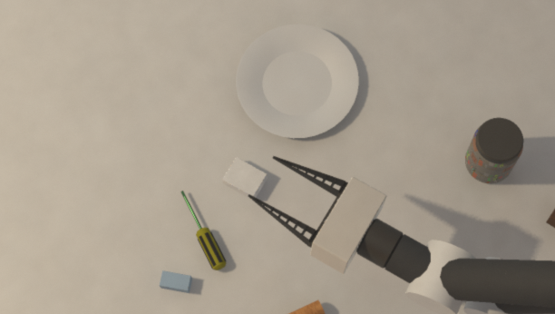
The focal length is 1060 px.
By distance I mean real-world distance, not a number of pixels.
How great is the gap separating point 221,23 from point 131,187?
0.307 m

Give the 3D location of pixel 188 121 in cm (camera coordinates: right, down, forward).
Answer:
(-14.0, -5.6, 166.3)

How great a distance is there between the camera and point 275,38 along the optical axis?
1.688 metres

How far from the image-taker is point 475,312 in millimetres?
1412

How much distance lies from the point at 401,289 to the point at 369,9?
45.7cm

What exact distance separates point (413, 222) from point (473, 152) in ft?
0.474

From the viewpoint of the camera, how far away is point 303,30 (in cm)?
168.9

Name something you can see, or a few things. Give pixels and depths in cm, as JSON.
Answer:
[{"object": "jar", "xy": [494, 151], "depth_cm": 151.9}, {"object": "block", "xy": [175, 281], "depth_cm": 156.3}, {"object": "screwdriver", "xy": [208, 243], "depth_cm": 157.8}]

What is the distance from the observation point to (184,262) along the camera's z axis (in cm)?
159.3

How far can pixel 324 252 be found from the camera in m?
1.378

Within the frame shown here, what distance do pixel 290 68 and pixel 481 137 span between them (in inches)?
13.04

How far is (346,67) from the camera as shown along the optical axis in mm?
1668

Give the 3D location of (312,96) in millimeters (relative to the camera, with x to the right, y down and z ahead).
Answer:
(55, -95, 1665)

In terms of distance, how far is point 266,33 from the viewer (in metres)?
1.688

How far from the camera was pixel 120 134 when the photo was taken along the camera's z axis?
1.660 m
